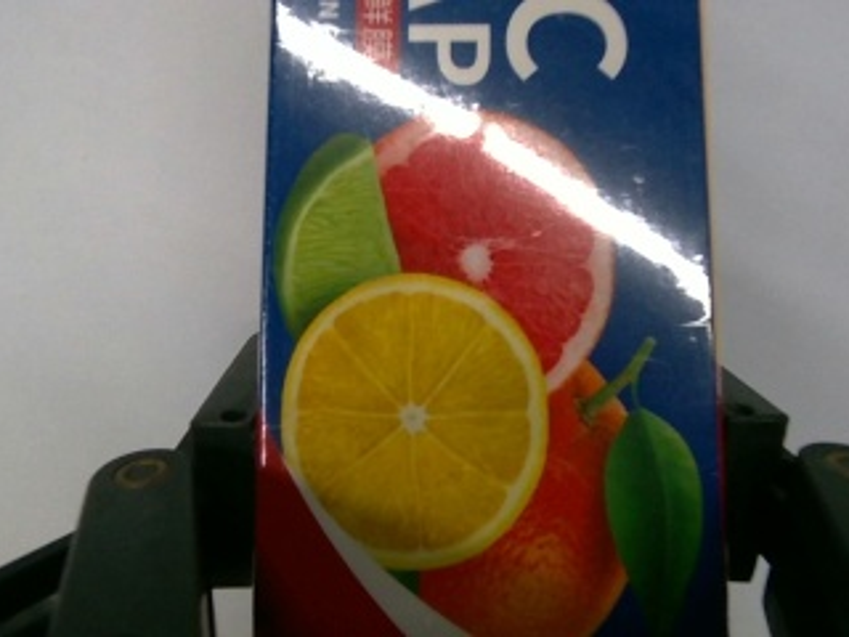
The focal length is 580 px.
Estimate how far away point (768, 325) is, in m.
0.122
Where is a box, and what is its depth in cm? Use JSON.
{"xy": [489, 476], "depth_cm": 5.7}
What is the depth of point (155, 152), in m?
0.122
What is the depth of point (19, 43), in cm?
12.4
